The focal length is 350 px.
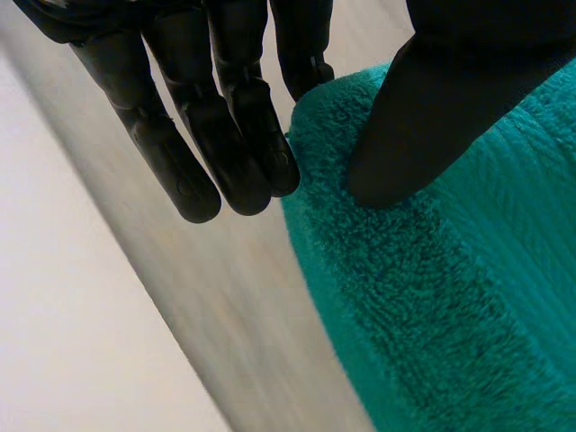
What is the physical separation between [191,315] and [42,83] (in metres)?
0.466

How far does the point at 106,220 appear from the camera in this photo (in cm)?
55.3

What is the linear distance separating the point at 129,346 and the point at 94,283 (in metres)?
0.110

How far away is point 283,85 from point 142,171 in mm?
268

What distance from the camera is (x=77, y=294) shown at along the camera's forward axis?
0.531 metres

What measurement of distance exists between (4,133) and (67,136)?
0.097m

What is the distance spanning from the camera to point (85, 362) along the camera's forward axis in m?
0.515

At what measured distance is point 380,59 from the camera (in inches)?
22.48

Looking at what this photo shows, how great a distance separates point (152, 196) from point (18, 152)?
23.4cm

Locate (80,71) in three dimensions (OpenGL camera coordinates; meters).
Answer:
(-0.353, 0.250, -0.594)

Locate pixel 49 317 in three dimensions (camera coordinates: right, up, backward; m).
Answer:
(-0.358, -0.147, -0.524)

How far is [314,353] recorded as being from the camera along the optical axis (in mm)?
508

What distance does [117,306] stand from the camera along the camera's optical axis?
0.528 metres

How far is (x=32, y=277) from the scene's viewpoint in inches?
20.95

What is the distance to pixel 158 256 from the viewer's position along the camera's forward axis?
1.781 ft

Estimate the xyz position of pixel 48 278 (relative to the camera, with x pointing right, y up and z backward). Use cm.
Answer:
(-36.7, -9.1, -53.3)

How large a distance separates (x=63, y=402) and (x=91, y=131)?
1.364 ft

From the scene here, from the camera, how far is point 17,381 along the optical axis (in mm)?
507
